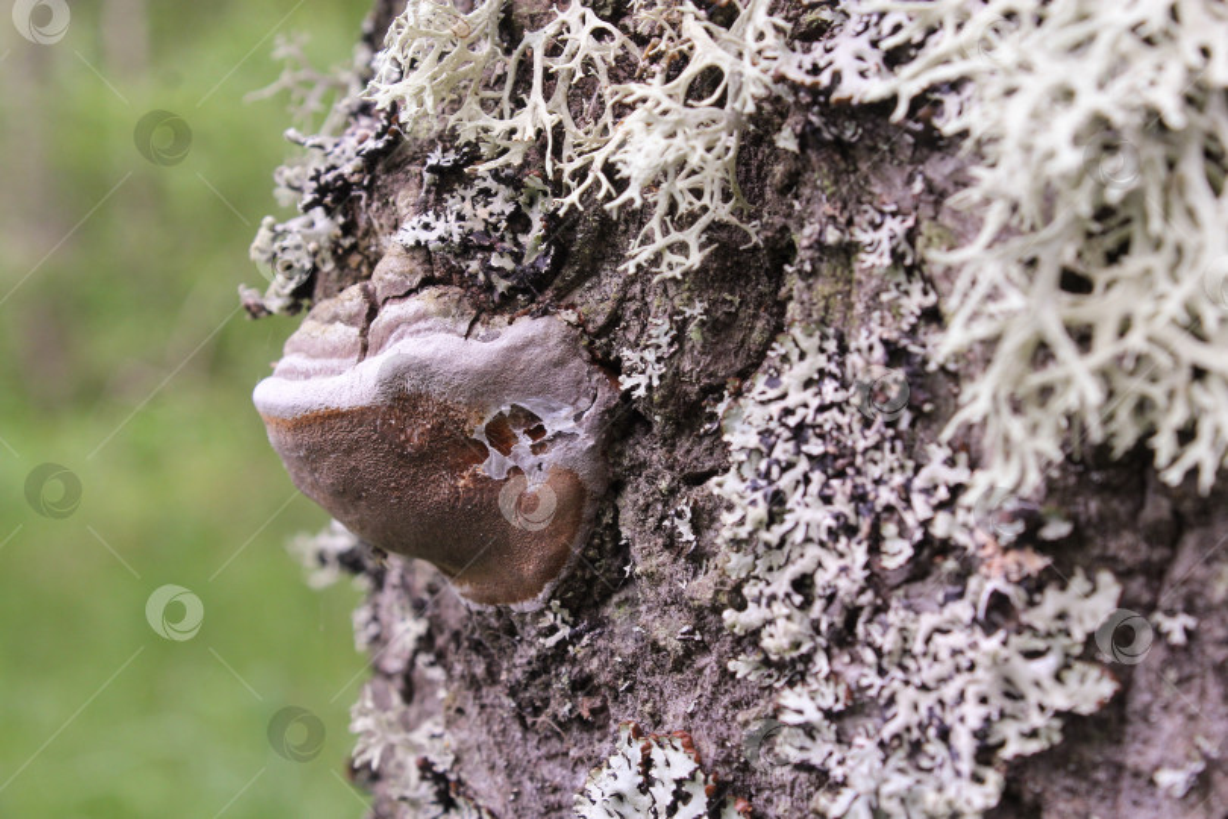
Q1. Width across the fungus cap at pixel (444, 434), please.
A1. approximately 55 mm

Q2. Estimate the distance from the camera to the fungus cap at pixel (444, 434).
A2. approximately 196 mm

